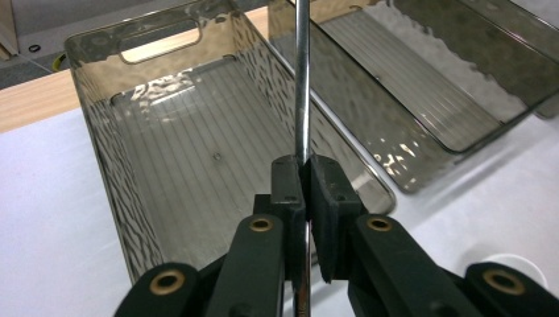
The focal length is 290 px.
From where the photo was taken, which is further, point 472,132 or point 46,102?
point 46,102

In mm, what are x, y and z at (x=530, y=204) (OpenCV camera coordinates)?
(229, 41, 259)

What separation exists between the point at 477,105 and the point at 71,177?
42.4cm

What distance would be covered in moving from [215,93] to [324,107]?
12.0 centimetres

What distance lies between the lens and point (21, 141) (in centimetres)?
28.2

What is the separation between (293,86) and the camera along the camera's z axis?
0.233m

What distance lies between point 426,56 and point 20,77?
5.566ft

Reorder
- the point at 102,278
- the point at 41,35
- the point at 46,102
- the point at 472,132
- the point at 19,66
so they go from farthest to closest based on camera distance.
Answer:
1. the point at 41,35
2. the point at 19,66
3. the point at 46,102
4. the point at 472,132
5. the point at 102,278

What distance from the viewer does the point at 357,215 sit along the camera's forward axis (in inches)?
2.94

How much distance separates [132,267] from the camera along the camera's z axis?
0.153 metres

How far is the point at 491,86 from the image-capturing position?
0.296 metres

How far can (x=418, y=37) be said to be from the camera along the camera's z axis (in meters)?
0.345

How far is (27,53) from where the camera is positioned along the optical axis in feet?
4.576

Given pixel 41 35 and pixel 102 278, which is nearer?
pixel 102 278

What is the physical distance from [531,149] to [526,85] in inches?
2.72

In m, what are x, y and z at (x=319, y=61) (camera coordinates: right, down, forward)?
(0.040, -0.096, 0.282)

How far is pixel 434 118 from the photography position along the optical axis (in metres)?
0.305
